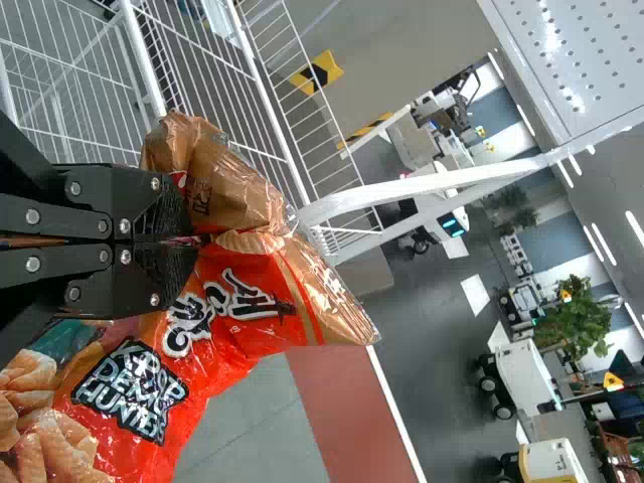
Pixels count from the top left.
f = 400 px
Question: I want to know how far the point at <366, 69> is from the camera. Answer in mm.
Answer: I'd say 1893mm.

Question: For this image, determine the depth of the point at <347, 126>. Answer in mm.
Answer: The point at <347, 126> sits about 2344mm away.

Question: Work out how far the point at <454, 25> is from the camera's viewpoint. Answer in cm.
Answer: Estimated at 180.8cm.

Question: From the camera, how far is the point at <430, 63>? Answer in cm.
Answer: Estimated at 202.1cm.

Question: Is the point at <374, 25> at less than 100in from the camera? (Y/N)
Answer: Y.

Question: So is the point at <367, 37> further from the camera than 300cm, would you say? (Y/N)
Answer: N.

